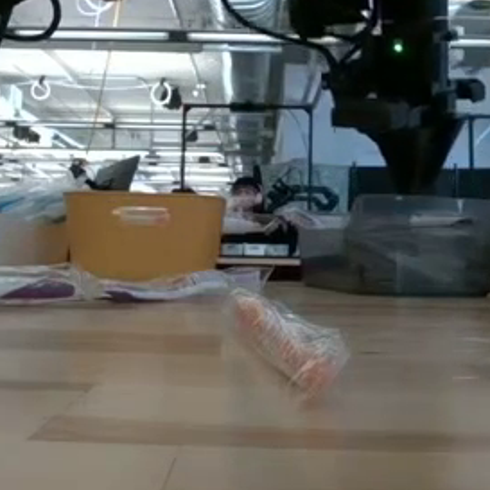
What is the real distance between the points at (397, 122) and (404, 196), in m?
0.104
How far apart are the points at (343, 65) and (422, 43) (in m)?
0.074
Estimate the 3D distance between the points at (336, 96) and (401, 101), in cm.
10.3
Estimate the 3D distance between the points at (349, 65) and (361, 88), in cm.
2.4
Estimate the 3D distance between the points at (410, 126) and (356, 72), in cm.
8.5
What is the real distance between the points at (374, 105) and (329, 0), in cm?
11.1
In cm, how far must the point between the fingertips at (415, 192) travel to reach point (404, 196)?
2.3
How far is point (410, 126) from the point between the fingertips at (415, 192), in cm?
10.4
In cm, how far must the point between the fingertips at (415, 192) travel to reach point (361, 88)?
10.9
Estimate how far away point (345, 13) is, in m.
0.499
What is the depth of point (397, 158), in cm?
51.3
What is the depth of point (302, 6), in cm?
50.3
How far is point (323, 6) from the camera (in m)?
0.498
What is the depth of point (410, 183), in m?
0.516
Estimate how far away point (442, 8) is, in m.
0.481
